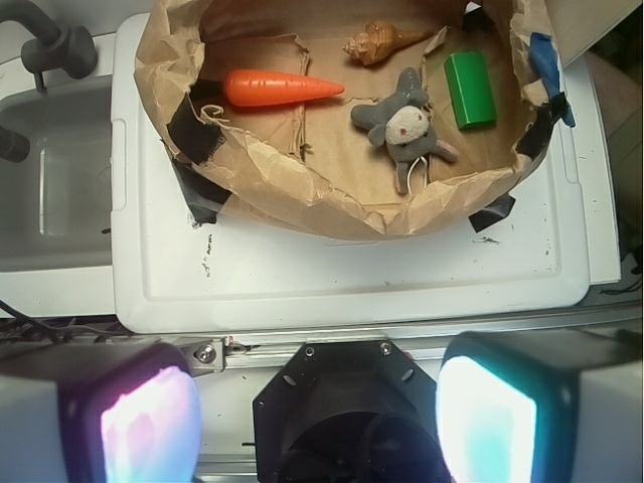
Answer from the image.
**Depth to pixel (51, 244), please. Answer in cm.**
That's 28.9 cm.

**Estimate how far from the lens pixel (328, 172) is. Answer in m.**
It's roughly 0.277 m from the lens.

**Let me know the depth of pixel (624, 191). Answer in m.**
0.380 m or so.

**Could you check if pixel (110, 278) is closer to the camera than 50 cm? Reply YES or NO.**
YES.

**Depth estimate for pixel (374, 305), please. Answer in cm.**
27.3 cm or so.

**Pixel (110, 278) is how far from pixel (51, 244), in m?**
The distance is about 0.068 m.

